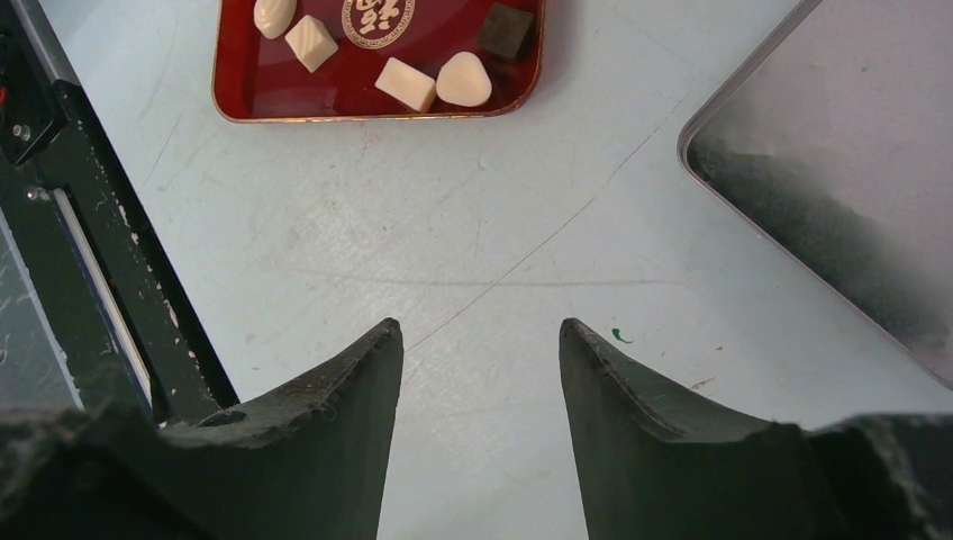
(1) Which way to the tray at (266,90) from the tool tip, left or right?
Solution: left
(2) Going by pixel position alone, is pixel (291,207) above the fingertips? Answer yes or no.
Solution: Yes.
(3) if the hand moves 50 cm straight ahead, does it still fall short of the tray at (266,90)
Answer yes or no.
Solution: No.
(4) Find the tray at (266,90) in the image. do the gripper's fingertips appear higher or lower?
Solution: Lower.
